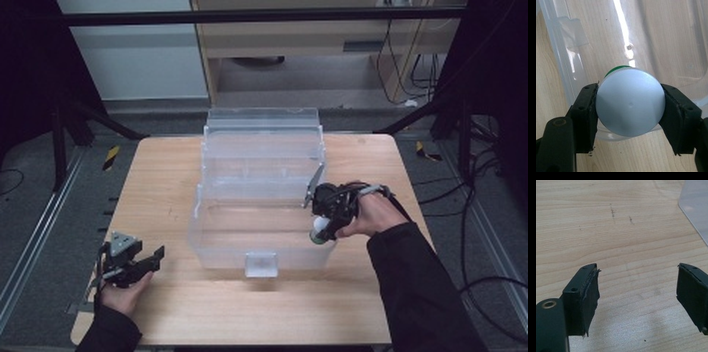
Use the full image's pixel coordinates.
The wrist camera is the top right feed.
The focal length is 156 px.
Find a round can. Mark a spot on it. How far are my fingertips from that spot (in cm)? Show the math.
Where the fingertips would meet: at (626, 94), depth ≈ 11.2 cm
Round can: at (629, 101), depth ≈ 8.3 cm
Forward = object depth - fingertip depth = 8.3 - 11.2 = -2.9 cm
Right of the fingertips ≈ -0.1 cm
Down from the fingertips ≈ 0.2 cm
Straight-line distance = √(forward² + right² + down²) = √((-2.9)² + (-0.1)² + 0.2²) = 2.9 cm
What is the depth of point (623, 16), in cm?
21.3
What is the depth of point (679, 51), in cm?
22.3
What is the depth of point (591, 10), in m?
0.21
